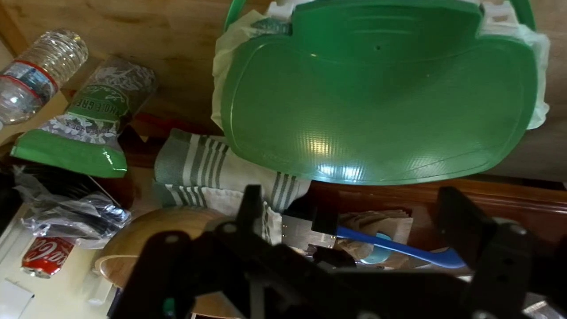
Let me know whether the red drink can at (47,255) is farther from the camera than 30 cm.
Yes
What's the length of the vector from the red drink can at (47,255) to the spot at (267,126)? Reply in plain English.
Looks like 57.9 cm.
please estimate depth for the spot at (217,203)
Reply in plain English.
The spot at (217,203) sits about 49.9 cm away.
